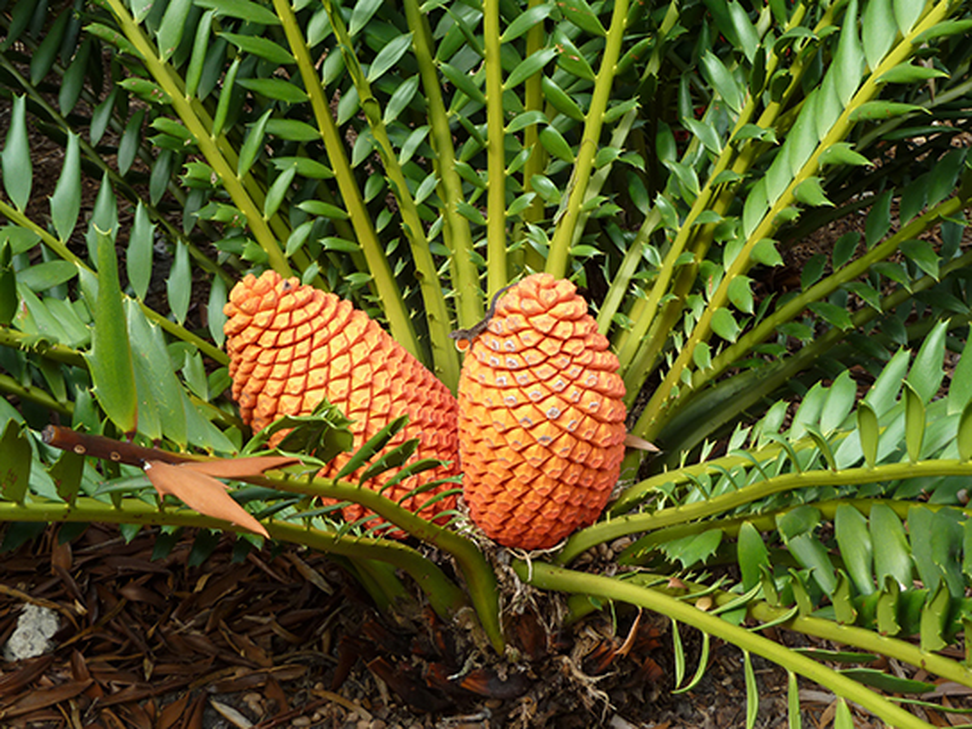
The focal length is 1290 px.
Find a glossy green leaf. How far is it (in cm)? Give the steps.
Pixel: (111, 343)
Edges: (102, 231), (122, 431)
Span in pixels = sqrt((122 - 102)^2 + (431 - 231)^2) = 201 px
Real span: about 17.0 cm
Distance = focal length * real span / span in pixels = 1290 * 17.0 / 201 = 109.1 cm
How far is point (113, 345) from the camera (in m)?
1.086
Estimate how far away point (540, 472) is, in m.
1.560
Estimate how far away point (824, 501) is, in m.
1.462
